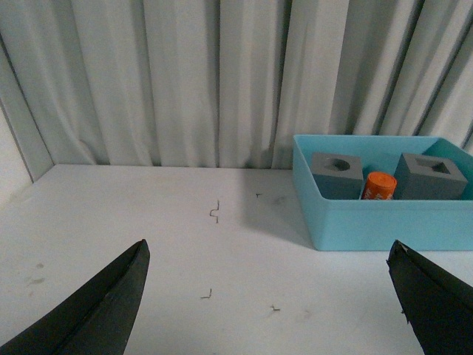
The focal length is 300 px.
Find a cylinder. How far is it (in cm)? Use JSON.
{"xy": [379, 185], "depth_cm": 48.6}
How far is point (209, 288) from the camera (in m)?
0.40
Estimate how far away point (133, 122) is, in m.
0.61
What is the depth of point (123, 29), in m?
0.51
